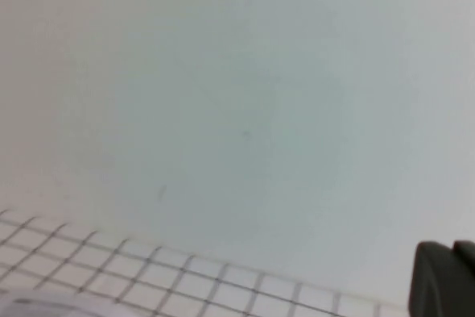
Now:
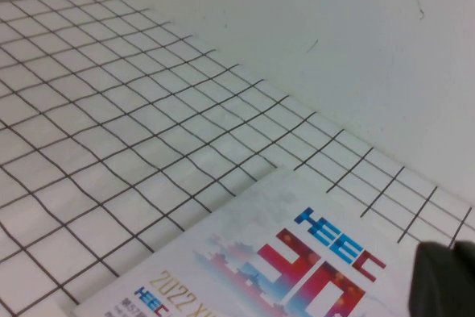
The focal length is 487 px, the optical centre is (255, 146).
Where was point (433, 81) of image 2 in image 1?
[286, 199]
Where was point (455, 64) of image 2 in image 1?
[299, 179]
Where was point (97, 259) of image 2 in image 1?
out of view
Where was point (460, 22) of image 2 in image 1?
[286, 140]
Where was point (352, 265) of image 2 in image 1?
out of view
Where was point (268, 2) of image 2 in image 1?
[102, 167]
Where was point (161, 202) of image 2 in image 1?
out of view
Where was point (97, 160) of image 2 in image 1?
out of view
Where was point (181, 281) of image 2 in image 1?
out of view
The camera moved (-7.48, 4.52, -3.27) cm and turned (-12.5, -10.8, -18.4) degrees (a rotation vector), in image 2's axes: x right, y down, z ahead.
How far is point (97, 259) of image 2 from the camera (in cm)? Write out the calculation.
In image 1: out of view, so can't triangulate
Depth by eye ≈ 43.3 cm
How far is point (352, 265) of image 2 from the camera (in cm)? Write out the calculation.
In image 1: out of view, so can't triangulate
Depth by eye ≈ 49.9 cm
